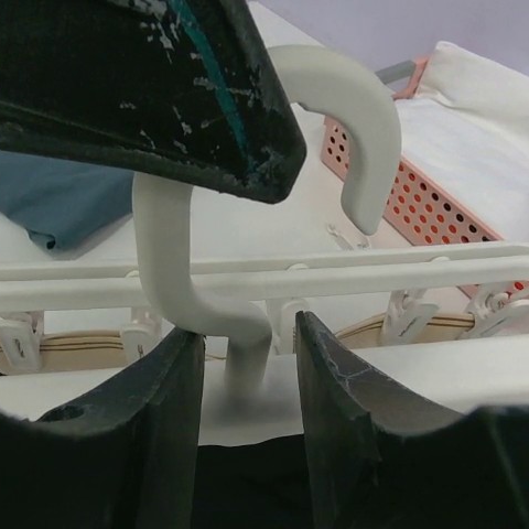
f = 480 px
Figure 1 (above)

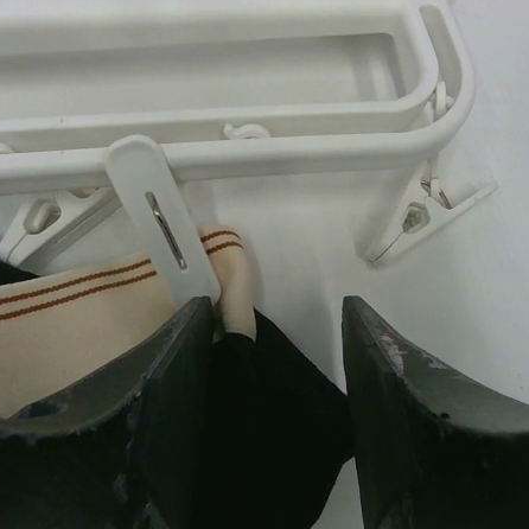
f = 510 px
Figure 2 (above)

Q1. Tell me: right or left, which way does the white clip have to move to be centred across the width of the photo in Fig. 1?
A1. right

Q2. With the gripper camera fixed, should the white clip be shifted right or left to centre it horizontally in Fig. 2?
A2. right

